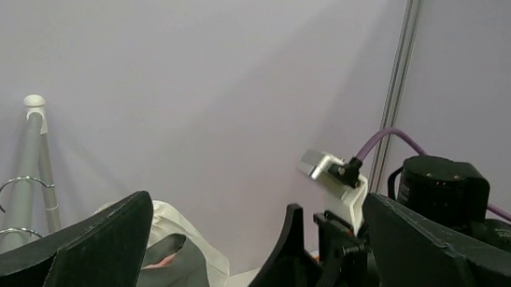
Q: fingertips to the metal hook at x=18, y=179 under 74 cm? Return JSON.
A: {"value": true}
